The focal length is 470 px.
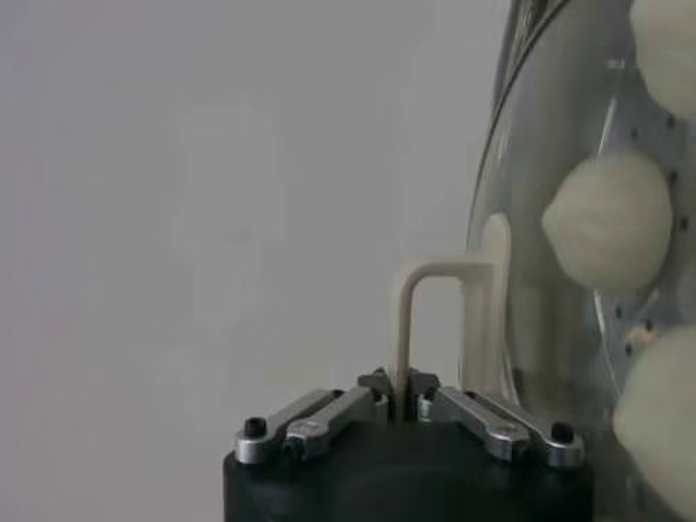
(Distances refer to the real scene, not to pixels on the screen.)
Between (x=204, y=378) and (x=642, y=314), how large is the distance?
41.6 cm

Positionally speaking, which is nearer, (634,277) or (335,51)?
(634,277)

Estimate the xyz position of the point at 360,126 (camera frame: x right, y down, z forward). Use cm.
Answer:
(1.4, -13.8, 48.0)

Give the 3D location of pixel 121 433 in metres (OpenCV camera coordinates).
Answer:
(-0.237, 0.181, 0.501)

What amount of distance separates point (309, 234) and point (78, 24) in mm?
302

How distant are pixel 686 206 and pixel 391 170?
12.59 inches

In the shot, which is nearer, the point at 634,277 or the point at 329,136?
the point at 634,277

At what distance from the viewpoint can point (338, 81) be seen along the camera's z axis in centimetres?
47.3

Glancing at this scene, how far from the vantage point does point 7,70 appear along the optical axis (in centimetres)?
47.1

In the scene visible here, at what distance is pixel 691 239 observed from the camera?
192mm

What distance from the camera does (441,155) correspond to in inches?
19.07

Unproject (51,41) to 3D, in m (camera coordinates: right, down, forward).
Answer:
(-0.287, -0.213, 0.470)

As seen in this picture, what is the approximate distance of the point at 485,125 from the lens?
0.48 m

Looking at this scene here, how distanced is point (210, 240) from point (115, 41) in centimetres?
21.3

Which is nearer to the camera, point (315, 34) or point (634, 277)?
point (634, 277)

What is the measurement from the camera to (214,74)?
1.548ft

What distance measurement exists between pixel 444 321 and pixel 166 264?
0.969ft

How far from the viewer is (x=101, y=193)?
47.9cm

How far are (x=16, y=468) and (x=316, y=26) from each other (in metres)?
0.55

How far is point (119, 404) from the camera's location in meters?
0.50

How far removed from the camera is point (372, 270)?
500 mm
